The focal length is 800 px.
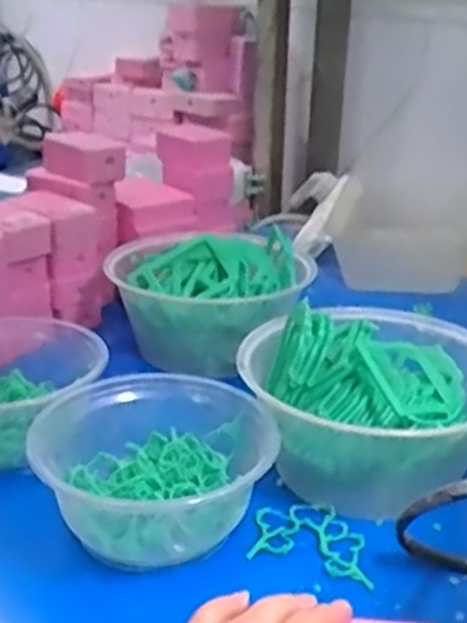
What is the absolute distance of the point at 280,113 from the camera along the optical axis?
974 millimetres

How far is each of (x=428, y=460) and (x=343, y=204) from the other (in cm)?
47.3

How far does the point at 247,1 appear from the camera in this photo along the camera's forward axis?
103.7 cm

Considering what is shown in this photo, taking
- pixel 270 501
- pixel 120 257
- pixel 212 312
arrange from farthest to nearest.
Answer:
pixel 120 257 > pixel 212 312 > pixel 270 501

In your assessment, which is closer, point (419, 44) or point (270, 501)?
point (270, 501)

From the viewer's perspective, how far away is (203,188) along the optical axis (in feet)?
2.48

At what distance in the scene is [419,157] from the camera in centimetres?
94.8

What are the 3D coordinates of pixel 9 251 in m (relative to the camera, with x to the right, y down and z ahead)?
(-0.172, -0.046, 0.615)

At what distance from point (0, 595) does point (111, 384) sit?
13.7 centimetres

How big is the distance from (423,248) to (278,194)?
201mm

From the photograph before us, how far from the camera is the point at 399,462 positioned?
1.517ft

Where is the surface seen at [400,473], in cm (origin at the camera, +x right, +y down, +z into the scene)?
(9.7, 9.4, 46.4)

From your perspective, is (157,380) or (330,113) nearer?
(157,380)

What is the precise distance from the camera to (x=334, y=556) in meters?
0.44

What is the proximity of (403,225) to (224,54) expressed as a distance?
0.32 m

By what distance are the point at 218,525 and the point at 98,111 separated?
895 mm

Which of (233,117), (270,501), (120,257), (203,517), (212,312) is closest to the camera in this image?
(203,517)

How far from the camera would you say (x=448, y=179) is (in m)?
0.93

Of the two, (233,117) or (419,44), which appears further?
(233,117)

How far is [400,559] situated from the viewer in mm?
439

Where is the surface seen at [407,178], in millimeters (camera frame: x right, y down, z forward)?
(207, -159, 961)

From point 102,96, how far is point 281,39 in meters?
0.36

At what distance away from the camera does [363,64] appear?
3.111 feet
